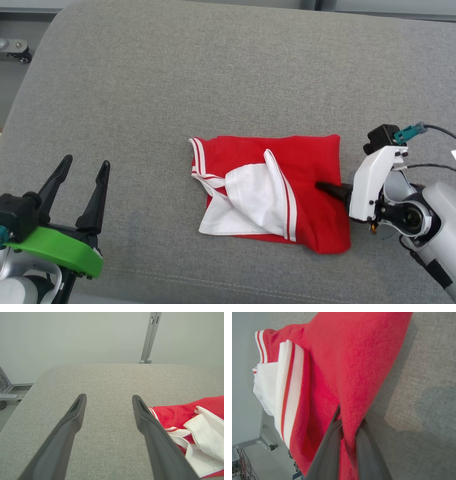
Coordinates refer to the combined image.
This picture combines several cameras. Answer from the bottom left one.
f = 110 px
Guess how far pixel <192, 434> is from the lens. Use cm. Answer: 20 centimeters
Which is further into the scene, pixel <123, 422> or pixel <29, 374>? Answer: Pixel <29, 374>
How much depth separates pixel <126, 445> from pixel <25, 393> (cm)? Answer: 58 centimeters
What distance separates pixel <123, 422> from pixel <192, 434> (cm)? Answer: 13 centimeters
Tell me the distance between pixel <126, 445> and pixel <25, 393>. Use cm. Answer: 90 centimeters
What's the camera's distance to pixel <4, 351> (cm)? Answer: 62 centimeters
